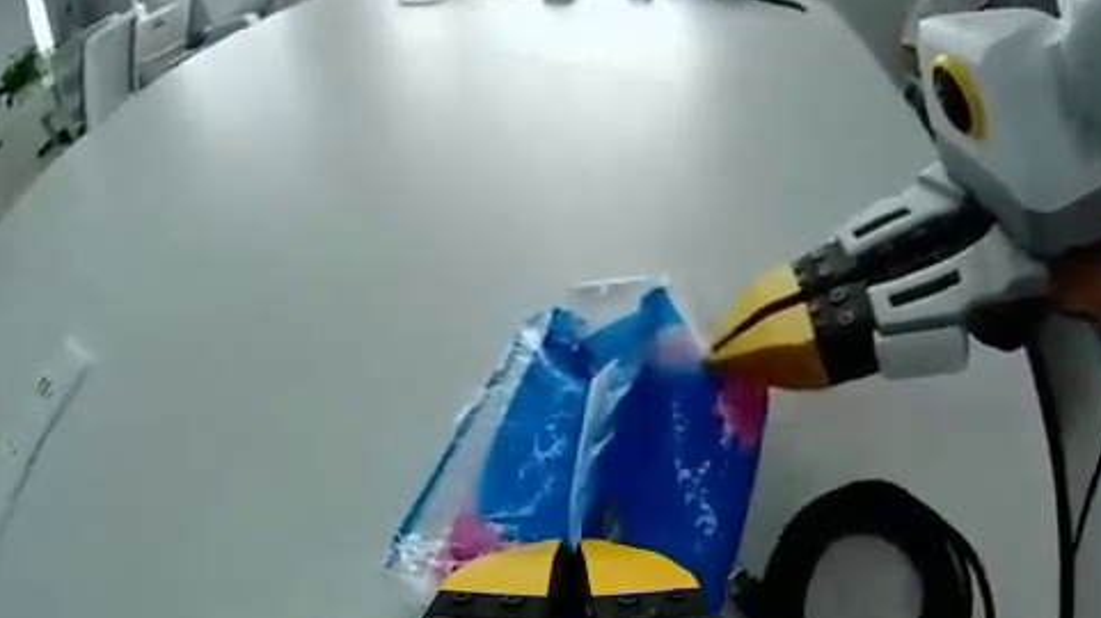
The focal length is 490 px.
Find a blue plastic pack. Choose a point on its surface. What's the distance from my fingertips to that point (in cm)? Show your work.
Where the fingertips would meet: pixel (545, 525), depth ≈ 12.4 cm
Blue plastic pack: pixel (603, 431), depth ≈ 14.1 cm
Ahead = object depth − fingertip depth = 14.1 − 12.4 = 1.7 cm
Right of the fingertips ≈ 1.7 cm
Down from the fingertips ≈ -2.3 cm
Straight-line distance = √(ahead² + right² + down²) = √(1.7² + 1.7² + (-2.3)²) = 3.3 cm
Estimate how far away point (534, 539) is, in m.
0.132
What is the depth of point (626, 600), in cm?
8.4
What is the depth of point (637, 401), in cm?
15.3
